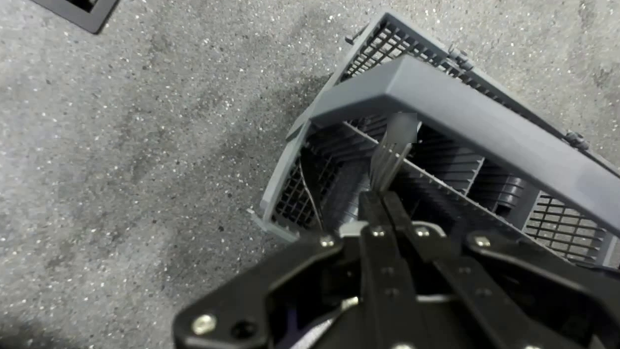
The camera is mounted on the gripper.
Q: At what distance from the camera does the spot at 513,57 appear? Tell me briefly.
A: The spot at 513,57 is at a depth of 0.377 m.
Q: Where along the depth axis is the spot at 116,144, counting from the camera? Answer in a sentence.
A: The estimated depth of the spot at 116,144 from the camera is 0.302 m.
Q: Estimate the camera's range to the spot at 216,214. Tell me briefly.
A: The spot at 216,214 sits 0.316 m from the camera.
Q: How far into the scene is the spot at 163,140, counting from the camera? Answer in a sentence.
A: The photo places the spot at 163,140 at a depth of 0.309 m.
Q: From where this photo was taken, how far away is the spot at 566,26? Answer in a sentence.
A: The estimated depth of the spot at 566,26 from the camera is 0.390 m.
